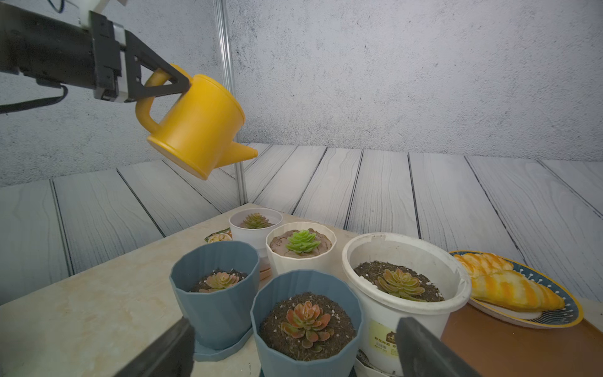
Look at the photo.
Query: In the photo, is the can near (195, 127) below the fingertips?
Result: no
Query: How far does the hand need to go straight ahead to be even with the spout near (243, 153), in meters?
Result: 0.299 meters
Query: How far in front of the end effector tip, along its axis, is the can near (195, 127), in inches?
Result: 9.3 inches
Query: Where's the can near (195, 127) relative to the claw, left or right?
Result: left
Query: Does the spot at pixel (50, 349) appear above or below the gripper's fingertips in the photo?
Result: below
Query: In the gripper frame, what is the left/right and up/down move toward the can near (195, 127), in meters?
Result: 0.141 meters to the left; 0.043 meters up
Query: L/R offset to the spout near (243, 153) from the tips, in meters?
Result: 0.097 meters to the left
